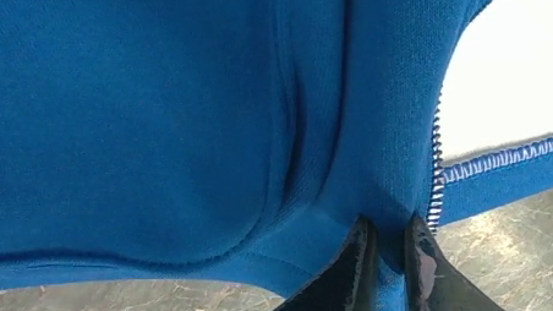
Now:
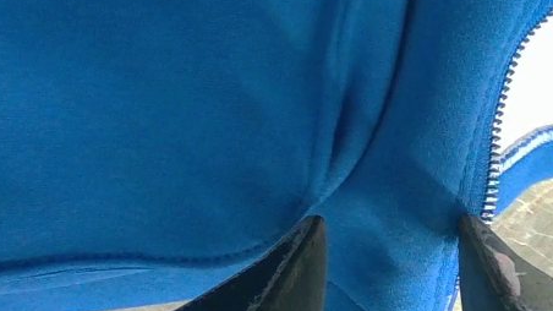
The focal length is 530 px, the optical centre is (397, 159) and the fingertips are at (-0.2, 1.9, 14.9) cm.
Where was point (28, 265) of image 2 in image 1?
[21, 257]
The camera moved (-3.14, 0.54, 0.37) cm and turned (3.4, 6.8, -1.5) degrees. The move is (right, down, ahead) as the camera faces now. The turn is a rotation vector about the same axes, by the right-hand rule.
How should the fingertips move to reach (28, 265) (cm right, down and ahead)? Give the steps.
In image 1: (21, 257)
Lens distortion: small
With the camera's turn undone = (21, 257) rotated by (-3.4, -6.8, 1.5) degrees = (-92, 290)
Shift in x = -92 − 28 = -120 px
Pixels from centre = -92 − 397 = -489 px
Depth = (focal length × move right − pixels from centre × move ahead) ÷ shift = (530 × (-3.14) − (-489) × 0.37) ÷ (-120) = (-1664.2 − (-180.93)) ÷ (-120) = -1483.27 ÷ (-120) = 12.4 cm
Right of the camera = (x − centre x) × depth ÷ focal length = (28 − 397) × 12.4 ÷ 530 = -8.6 cm
Down from the camera = (y − centre y) × depth ÷ focal length = (265 − 159) × 12.4 ÷ 530 = 2.5 cm
Offset = (right, down, depth) − fingertips = (-8.6, 2.5, 12.4) − (-0.2, 1.9, 14.9) = (-8.4, 0.6, -2.5) cm
Between the fingers? no
